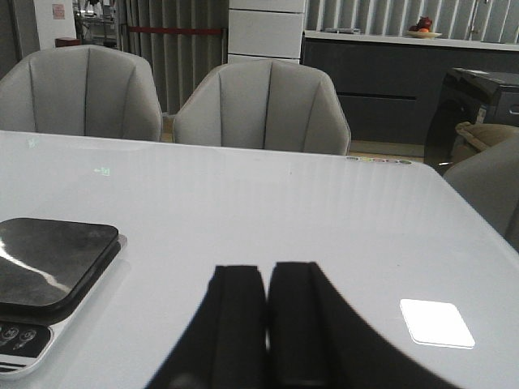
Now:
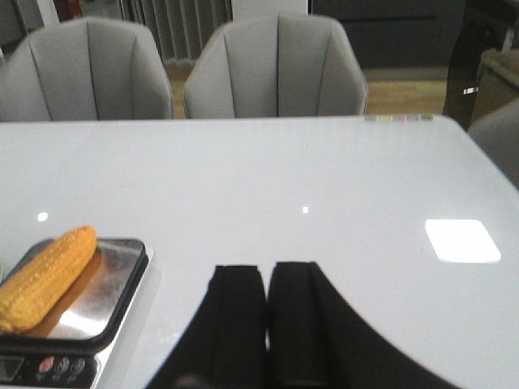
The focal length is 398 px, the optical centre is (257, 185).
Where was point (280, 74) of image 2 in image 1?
[269, 117]
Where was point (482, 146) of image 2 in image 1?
[457, 190]
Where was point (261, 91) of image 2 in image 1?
[249, 130]
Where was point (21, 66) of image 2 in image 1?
[17, 80]
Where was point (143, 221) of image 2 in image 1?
[119, 219]
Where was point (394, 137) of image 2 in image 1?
[374, 174]
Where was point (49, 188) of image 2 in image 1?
[25, 183]
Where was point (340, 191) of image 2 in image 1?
[321, 212]
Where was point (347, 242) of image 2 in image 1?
[324, 254]
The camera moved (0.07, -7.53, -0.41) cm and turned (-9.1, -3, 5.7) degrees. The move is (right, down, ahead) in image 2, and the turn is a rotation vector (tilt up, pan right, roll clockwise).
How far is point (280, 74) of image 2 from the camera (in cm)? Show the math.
Same point in image 1: (269, 117)
Lens distortion: small
With the camera's turn undone = (269, 117) rotated by (9.1, 3, -5.7) degrees = (280, 47)
Disparity in y = 47 − 74 = -27 px
Pixels from centre = 47 − 185 = -138 px
Depth = (focal length × move down − pixels from centre × move ahead) ÷ disparity = (398 × (-7.53) − (-138) × (-0.41)) ÷ (-27) = (-2996.94 − 56.58) ÷ (-27) = -3053.52 ÷ (-27) = 113.1 cm
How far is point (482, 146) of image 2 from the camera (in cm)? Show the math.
Same point in image 1: (457, 190)
Lens distortion: small
With the camera's turn undone = (457, 190) rotated by (9.1, 3, -5.7) degrees = (483, 104)
Disparity in y = 104 − 146 = -42 px
Pixels from centre = 104 − 185 = -81 px
Depth = (focal length × move down − pixels from centre × move ahead) ÷ disparity = (398 × (-7.53) − (-81) × (-0.41)) ÷ (-42) = (-2996.94 − 33.21) ÷ (-42) = -3030.15 ÷ (-42) = 72.1 cm
